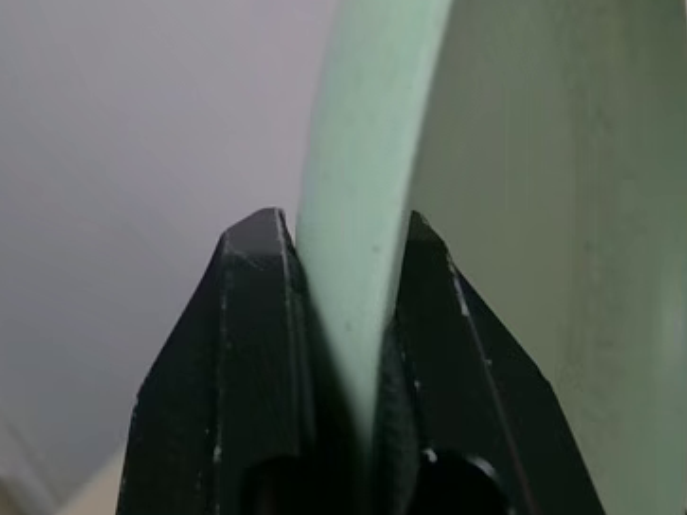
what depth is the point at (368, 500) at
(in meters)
0.066 meters
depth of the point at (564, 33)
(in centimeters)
17.0 centimeters
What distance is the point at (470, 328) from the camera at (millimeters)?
68 millimeters
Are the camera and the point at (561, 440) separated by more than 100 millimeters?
no
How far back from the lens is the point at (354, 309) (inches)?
2.7 inches
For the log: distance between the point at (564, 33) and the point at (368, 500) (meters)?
0.134 meters
